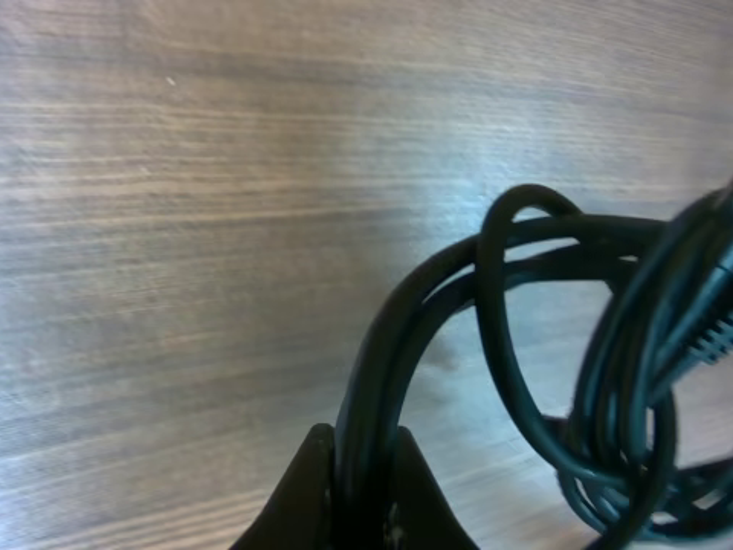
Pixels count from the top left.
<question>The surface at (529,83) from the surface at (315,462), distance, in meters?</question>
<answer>0.23 m</answer>
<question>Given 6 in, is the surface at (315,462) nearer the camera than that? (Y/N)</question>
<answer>Y</answer>
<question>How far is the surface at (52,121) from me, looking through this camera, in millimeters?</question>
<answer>160 mm</answer>
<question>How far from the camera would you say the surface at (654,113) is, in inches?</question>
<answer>11 in</answer>
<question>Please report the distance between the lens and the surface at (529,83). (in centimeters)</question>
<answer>24 cm</answer>
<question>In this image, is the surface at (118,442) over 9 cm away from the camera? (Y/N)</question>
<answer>Y</answer>
